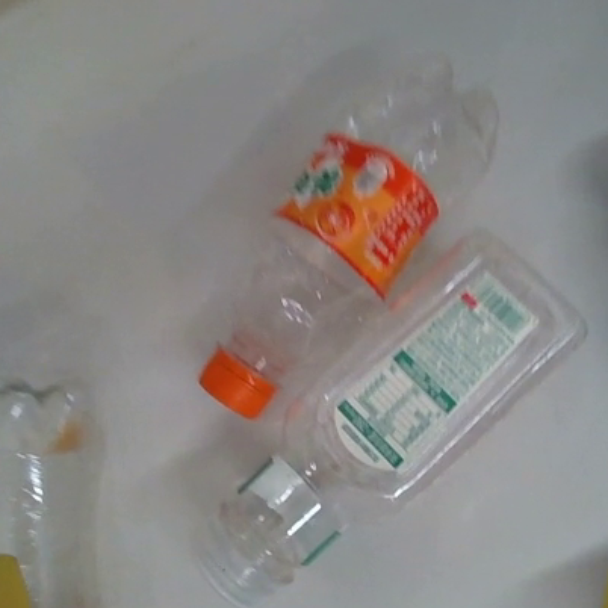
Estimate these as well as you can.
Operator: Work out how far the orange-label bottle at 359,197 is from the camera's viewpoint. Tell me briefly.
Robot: The orange-label bottle at 359,197 is at a depth of 8.5 inches.
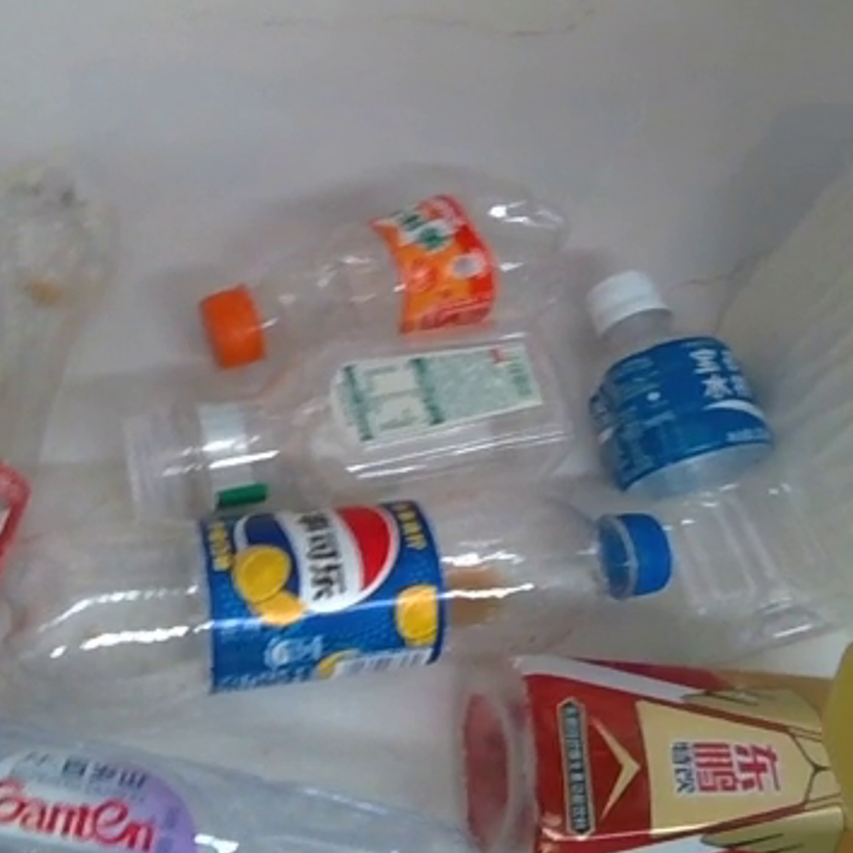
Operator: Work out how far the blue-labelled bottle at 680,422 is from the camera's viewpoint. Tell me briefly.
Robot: The blue-labelled bottle at 680,422 is at a depth of 14.1 inches.
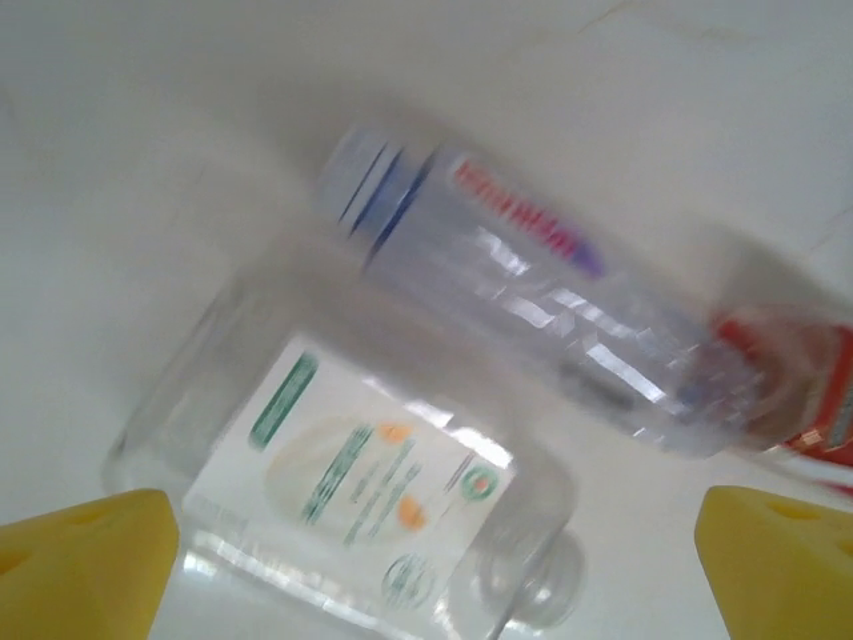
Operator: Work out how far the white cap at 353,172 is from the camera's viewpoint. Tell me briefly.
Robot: The white cap at 353,172 is at a depth of 6.5 inches.
